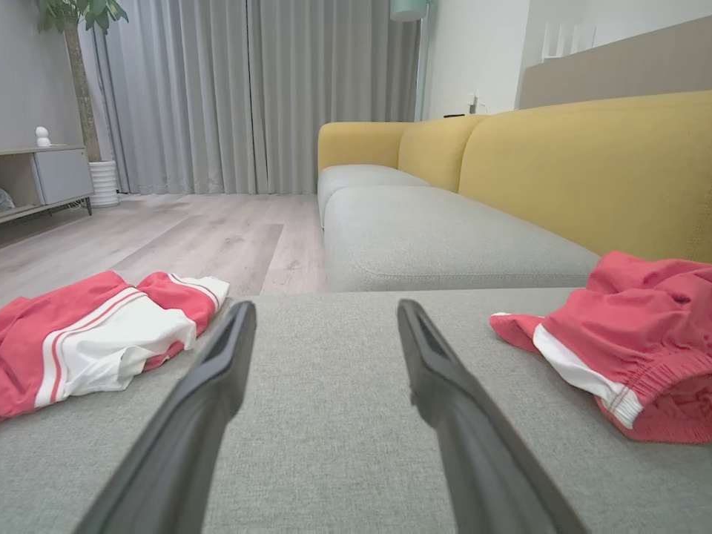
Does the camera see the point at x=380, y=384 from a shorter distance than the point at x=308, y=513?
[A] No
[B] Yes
A
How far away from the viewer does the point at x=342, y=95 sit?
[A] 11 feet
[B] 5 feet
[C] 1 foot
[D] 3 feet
A
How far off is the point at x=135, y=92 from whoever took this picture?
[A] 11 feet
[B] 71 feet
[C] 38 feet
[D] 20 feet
A
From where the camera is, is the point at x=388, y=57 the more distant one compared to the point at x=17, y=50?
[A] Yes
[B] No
A
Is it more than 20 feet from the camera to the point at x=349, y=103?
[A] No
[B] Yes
A
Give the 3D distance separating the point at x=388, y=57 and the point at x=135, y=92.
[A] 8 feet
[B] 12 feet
A
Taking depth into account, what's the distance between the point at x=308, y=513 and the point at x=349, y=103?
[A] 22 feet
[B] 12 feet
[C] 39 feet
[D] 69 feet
B
